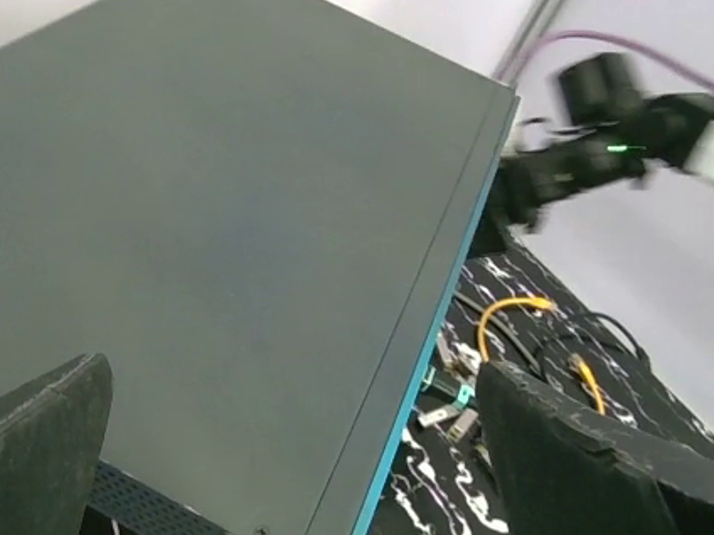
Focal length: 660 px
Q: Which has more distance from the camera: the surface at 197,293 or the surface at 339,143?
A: The surface at 339,143.
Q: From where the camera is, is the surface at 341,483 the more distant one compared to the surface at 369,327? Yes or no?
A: No.
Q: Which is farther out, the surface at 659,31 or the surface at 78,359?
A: The surface at 659,31.
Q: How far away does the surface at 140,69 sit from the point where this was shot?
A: ~394 millimetres.
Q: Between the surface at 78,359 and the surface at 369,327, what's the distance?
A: ~188 millimetres.
